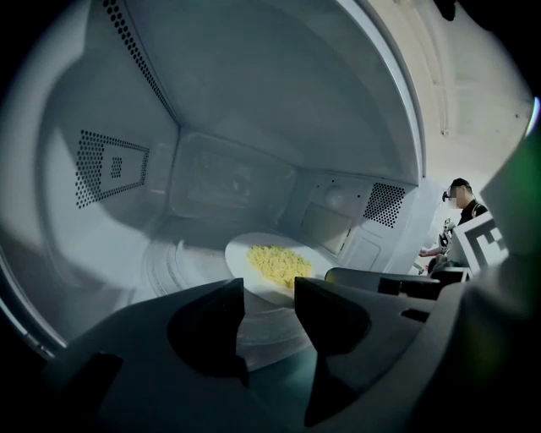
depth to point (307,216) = 11.0 in
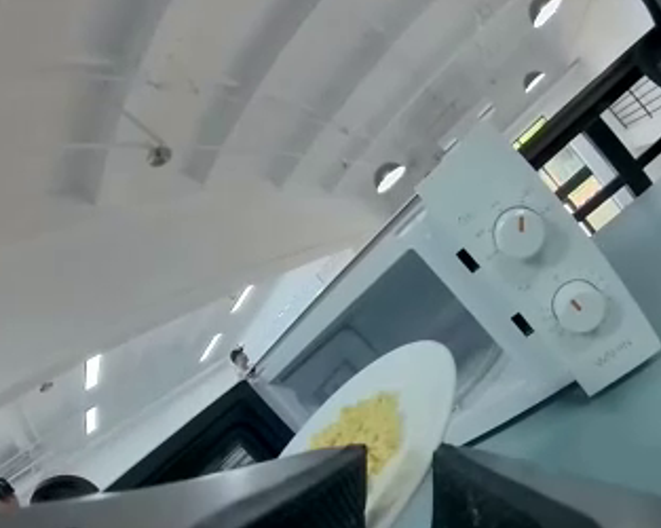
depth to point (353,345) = 24.7 in
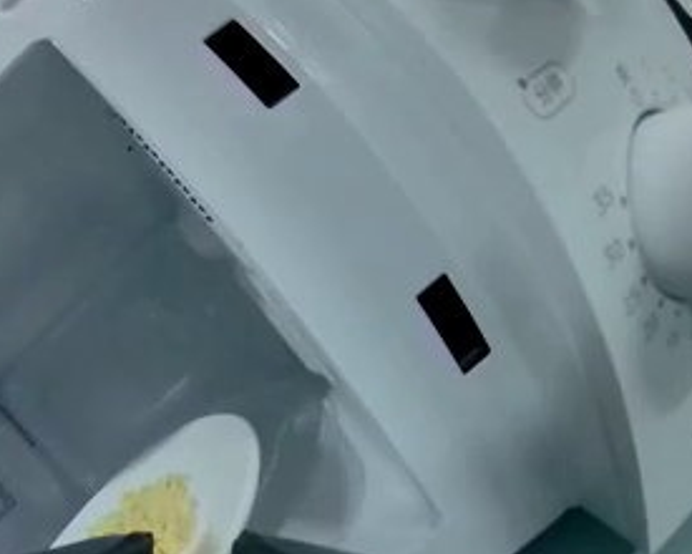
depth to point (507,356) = 4.1 in
